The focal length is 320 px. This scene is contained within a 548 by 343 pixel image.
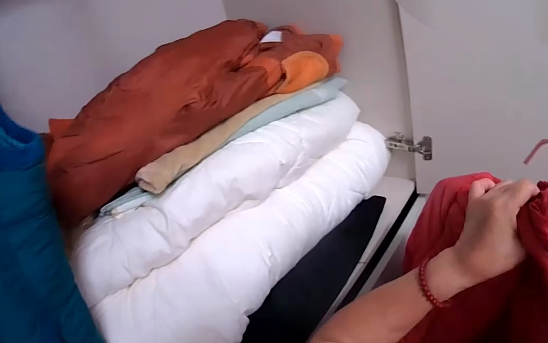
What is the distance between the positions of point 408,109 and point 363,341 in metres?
0.507

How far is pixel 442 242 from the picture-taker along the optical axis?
1.304ft

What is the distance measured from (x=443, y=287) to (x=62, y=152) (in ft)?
1.736

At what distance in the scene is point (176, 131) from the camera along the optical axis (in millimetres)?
450

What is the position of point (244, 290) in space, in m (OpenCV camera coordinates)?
(-0.047, 0.174, 0.453)

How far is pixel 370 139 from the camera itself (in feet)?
2.363

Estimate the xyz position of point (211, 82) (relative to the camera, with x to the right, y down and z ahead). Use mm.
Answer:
(-98, -133, 476)

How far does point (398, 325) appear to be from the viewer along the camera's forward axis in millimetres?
312

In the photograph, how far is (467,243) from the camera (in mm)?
264

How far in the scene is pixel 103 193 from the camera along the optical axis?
429mm

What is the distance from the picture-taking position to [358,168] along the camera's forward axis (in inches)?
26.60

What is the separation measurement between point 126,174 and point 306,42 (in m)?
0.416

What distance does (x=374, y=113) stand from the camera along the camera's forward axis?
72.3cm

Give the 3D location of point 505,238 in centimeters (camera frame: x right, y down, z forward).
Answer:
(20.5, 6.7, 23.3)

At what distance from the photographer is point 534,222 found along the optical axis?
0.207 metres

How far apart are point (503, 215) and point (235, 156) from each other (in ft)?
1.254

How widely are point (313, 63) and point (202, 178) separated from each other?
0.323m

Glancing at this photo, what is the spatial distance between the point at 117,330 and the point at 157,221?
172 millimetres
